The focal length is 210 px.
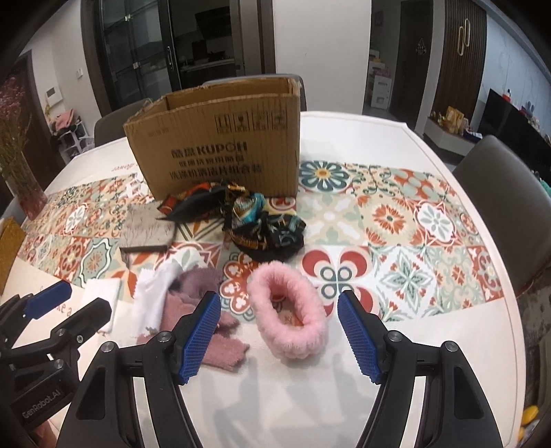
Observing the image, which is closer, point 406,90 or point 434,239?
point 434,239

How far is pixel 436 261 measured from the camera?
0.740ft

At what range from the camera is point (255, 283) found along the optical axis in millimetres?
168

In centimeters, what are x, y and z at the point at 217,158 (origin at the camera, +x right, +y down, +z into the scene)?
(-7.7, -9.9, 24.6)

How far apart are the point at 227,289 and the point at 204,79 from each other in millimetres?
3545

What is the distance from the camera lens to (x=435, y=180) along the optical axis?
33.6 centimetres

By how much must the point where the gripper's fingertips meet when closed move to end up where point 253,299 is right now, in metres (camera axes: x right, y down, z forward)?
(-0.021, 0.013, 0.033)

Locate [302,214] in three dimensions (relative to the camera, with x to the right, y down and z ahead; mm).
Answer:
(32, -31, 283)

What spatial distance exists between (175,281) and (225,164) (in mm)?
154

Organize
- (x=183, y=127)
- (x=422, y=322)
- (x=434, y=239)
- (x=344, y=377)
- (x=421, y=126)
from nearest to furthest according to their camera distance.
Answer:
1. (x=344, y=377)
2. (x=422, y=322)
3. (x=183, y=127)
4. (x=434, y=239)
5. (x=421, y=126)

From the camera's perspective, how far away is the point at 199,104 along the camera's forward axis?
0.188 m

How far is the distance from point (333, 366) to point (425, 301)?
0.429 feet

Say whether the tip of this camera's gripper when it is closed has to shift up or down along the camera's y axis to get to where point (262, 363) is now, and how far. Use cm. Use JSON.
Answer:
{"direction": "down", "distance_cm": 8.0}

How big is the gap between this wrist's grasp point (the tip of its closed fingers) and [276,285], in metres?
0.047

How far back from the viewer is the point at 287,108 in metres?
0.196

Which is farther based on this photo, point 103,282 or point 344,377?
point 103,282

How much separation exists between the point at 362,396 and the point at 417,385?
6.2 centimetres

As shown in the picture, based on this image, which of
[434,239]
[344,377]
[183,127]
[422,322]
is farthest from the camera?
[434,239]

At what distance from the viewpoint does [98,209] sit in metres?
0.324

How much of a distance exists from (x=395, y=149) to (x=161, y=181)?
47.6cm

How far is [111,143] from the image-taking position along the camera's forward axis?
0.584m

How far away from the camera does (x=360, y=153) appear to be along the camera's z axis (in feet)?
1.277

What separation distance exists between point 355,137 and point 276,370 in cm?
48.1

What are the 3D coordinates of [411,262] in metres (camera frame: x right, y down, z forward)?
(0.167, 0.031, 0.228)

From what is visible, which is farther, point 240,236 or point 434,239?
point 434,239

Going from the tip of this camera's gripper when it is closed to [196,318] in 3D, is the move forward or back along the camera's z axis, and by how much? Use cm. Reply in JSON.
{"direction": "back", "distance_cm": 4.2}

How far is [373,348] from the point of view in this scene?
6.9cm
